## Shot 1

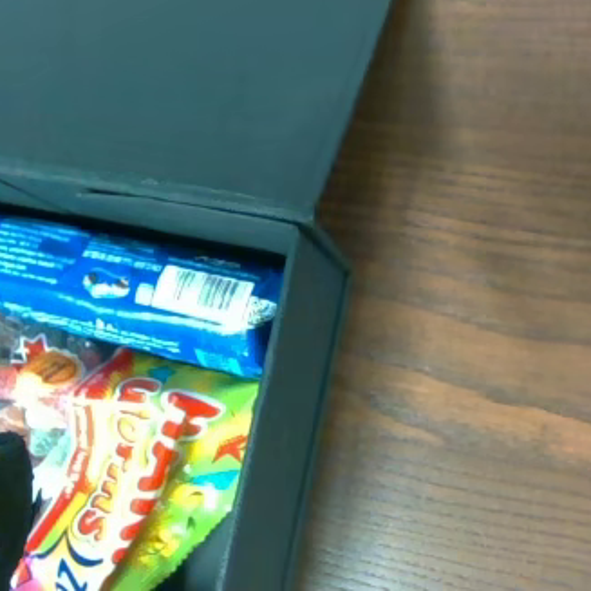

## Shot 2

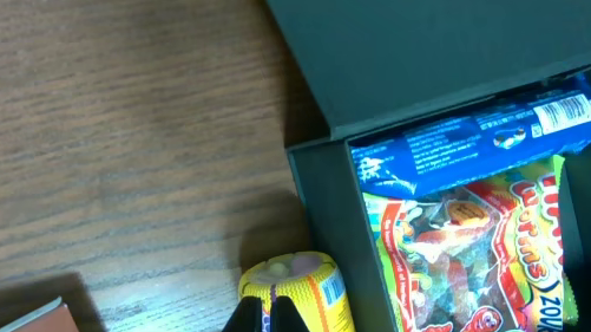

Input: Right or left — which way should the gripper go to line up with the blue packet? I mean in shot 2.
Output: Right.
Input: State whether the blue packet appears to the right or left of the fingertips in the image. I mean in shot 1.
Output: Left.
